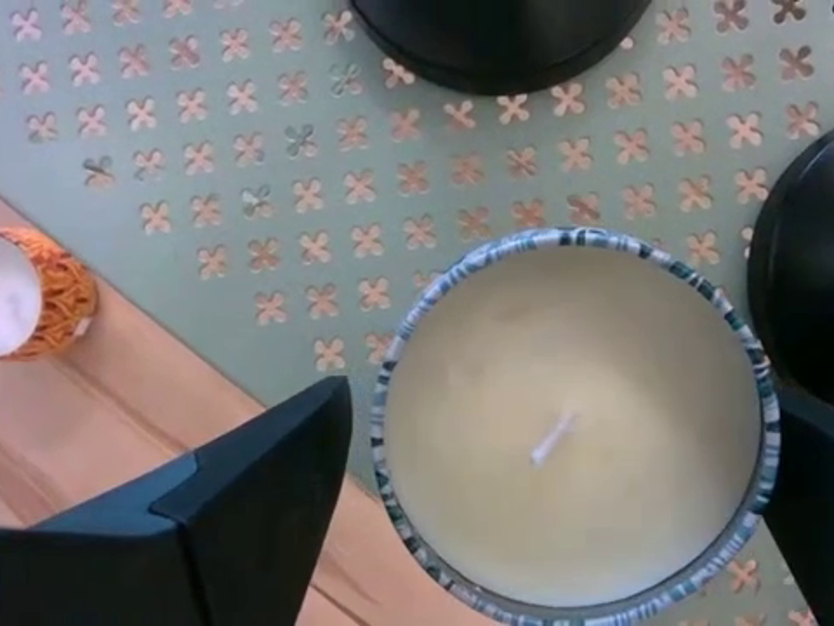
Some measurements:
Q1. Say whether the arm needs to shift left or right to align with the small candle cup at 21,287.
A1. Left, that's it.

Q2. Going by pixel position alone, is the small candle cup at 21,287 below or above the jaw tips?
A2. The small candle cup at 21,287 appears above the jaw tips in the image.

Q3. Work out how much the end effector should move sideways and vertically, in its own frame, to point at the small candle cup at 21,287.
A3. You'd move 22.7 cm to the left and 2.4 cm down.

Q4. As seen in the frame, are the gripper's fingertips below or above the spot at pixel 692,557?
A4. In the frame, the gripper's fingertips are above the spot at pixel 692,557.

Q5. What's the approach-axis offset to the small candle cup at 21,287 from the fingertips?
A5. The small candle cup at 21,287: 14.4 cm.

